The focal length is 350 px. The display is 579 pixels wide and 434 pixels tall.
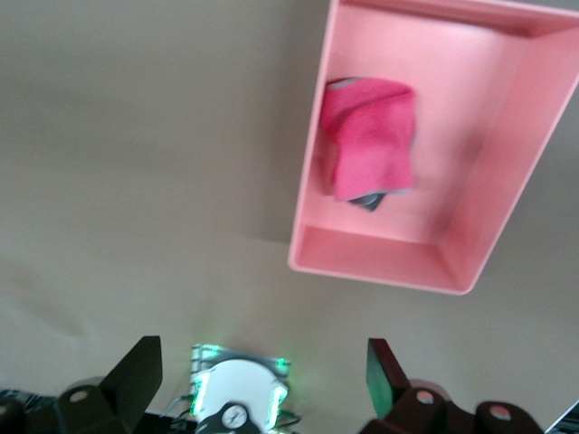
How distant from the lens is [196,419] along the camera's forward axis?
31.67 inches

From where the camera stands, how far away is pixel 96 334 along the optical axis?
69.0 centimetres

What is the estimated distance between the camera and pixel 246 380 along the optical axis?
2.181 ft

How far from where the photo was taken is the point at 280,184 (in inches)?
19.98

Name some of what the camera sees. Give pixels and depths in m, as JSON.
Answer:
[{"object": "bin", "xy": [488, 245], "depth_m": 0.427}]

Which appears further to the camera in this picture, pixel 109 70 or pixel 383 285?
pixel 383 285

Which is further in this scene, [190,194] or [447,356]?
[447,356]

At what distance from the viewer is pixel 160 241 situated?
0.57m

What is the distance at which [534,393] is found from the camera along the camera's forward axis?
0.69 meters

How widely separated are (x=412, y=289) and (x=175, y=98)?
466 mm

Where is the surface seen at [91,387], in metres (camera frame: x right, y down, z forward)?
(-0.063, 0.054, 0.110)

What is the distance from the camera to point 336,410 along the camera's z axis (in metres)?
0.76

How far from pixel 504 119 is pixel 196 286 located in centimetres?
52.2

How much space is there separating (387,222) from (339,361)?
1.040 ft

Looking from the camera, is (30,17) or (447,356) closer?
(30,17)

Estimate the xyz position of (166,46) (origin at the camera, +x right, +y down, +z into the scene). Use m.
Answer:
(-0.154, -0.211, 0.426)

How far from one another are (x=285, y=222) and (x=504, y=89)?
0.34 metres

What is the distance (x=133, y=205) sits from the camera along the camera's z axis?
540 mm
